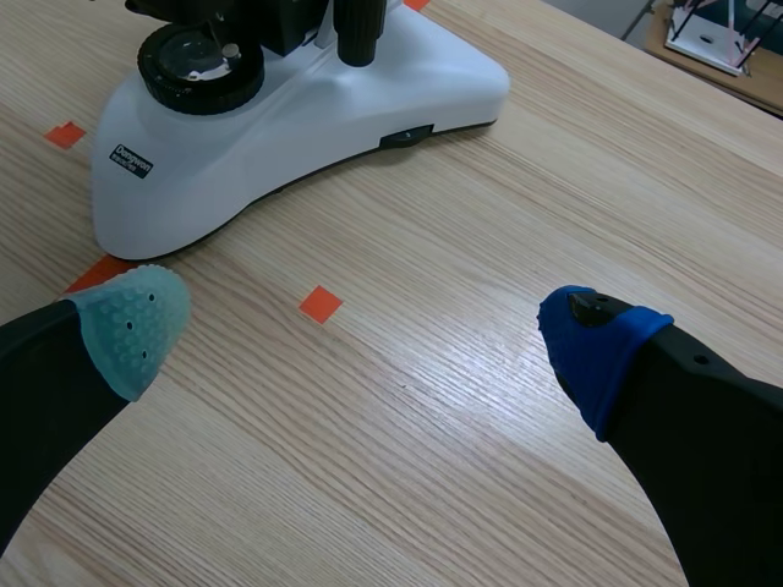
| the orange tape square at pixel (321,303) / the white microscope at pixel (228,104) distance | 121 mm |
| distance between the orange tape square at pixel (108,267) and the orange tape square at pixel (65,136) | 110 mm |
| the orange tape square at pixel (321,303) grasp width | 19 mm |
